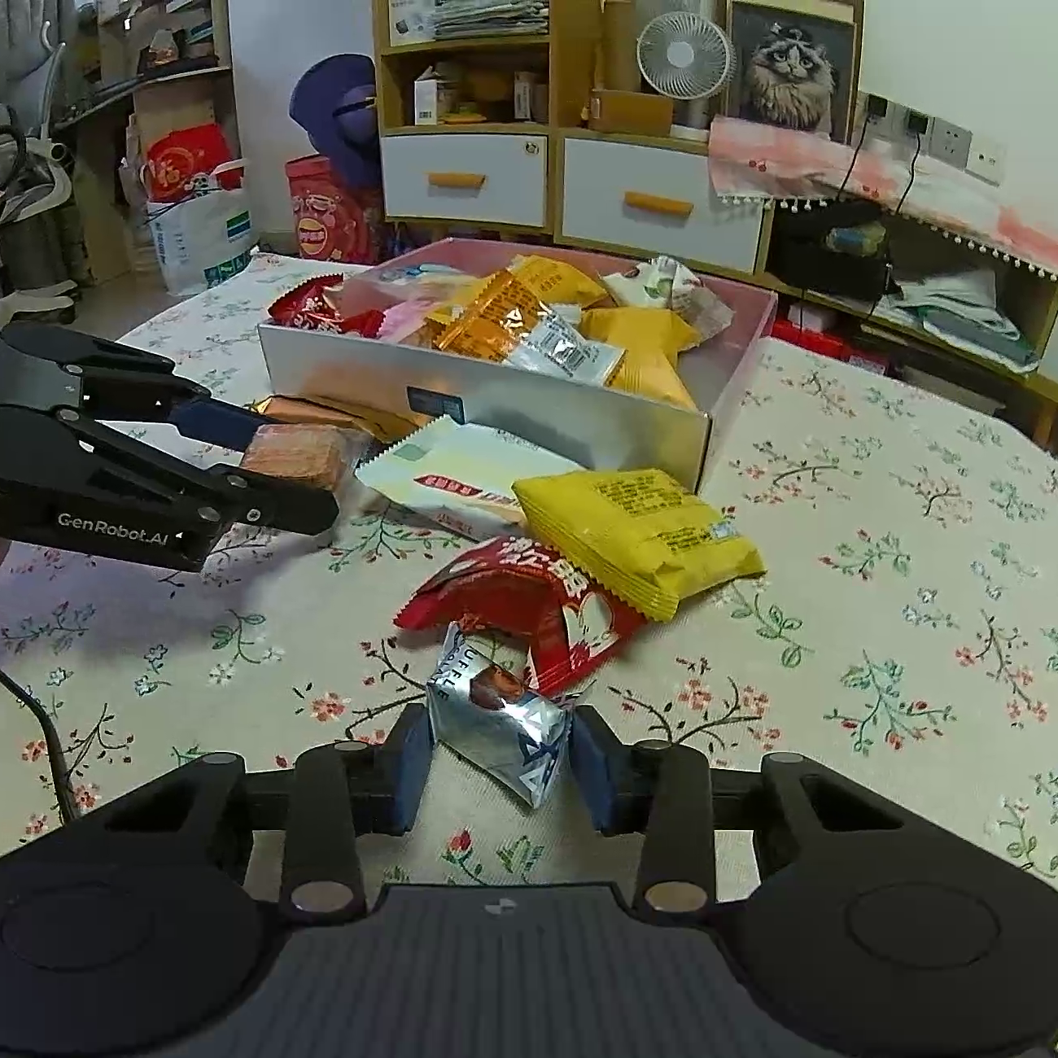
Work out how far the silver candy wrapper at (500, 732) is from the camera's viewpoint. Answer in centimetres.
13.5 centimetres
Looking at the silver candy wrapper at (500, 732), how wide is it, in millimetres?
37 millimetres
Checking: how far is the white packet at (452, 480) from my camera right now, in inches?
9.3 inches
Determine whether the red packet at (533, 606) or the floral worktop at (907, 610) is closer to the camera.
The red packet
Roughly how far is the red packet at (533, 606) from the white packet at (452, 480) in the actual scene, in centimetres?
8.4 centimetres
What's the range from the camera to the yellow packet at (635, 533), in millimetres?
171 millimetres
